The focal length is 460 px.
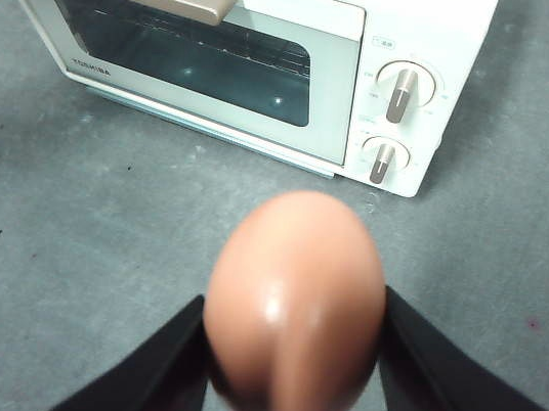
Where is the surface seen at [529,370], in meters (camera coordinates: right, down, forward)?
(0.190, 0.124, 0.343)

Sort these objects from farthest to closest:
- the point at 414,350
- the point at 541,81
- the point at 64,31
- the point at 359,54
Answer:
the point at 541,81 → the point at 64,31 → the point at 359,54 → the point at 414,350

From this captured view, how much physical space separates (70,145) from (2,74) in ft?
0.45

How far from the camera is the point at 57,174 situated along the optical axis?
1.465ft

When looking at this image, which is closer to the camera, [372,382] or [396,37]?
[396,37]

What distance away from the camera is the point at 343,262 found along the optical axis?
94mm

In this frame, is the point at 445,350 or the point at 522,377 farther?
the point at 522,377

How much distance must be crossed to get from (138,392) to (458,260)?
35.8 centimetres

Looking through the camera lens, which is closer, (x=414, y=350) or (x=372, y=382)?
(x=414, y=350)

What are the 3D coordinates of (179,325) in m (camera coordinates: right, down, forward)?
(-0.020, 0.026, 0.101)

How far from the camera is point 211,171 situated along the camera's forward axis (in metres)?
0.44

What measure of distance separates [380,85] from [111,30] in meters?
0.29

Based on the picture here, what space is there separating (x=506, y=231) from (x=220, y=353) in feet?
1.22

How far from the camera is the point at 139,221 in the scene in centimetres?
41.8

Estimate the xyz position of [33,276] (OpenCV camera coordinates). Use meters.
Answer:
(-0.201, 0.059, 0.397)

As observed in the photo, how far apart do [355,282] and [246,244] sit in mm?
24

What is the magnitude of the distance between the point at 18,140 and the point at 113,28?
0.478 feet

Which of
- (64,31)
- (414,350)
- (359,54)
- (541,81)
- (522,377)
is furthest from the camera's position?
(541,81)

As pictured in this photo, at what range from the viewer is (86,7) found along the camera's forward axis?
16.37 inches

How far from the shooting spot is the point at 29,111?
0.49m

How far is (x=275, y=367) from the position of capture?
87 mm

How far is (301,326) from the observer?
8.7cm

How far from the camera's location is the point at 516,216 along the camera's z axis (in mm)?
405
